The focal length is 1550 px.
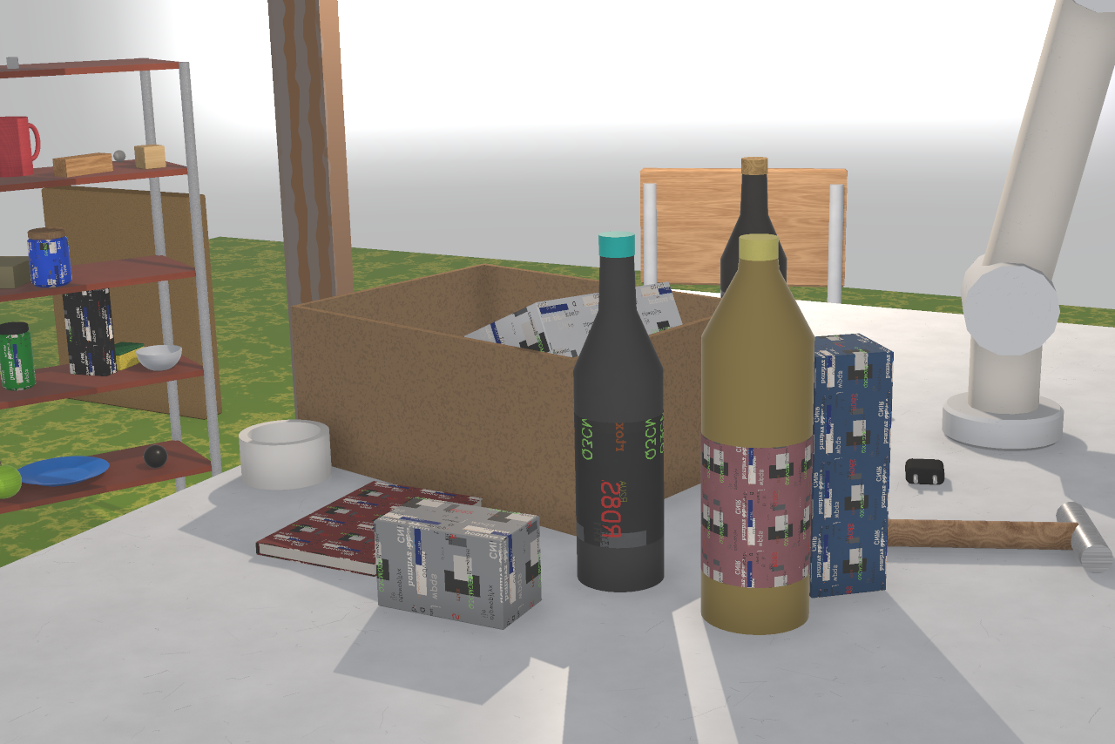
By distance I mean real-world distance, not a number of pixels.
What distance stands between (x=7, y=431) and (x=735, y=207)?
2382 millimetres

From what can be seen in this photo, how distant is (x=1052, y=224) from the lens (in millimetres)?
1631

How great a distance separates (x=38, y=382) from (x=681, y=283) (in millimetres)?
1355

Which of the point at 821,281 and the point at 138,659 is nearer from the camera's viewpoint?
the point at 138,659

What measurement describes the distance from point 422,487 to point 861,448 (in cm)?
49.9

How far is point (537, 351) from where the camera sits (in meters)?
1.44

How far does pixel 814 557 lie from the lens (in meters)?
1.29

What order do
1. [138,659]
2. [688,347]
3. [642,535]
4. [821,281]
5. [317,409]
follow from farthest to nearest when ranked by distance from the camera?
[821,281]
[317,409]
[688,347]
[642,535]
[138,659]

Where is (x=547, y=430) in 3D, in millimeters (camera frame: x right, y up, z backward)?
(-9, -55, -1447)

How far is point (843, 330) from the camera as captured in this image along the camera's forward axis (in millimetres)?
2237

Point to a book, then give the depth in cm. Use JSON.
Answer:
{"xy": [347, 528], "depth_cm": 144.8}

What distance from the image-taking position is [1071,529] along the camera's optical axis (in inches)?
54.20

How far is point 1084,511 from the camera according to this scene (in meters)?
1.41

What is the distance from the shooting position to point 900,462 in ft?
5.39

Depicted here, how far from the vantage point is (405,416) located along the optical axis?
1.58 meters

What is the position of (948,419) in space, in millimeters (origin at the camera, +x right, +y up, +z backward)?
(431, -52, -1713)

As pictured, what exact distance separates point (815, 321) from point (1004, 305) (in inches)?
25.95

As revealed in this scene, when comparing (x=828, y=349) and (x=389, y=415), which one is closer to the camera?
(x=828, y=349)
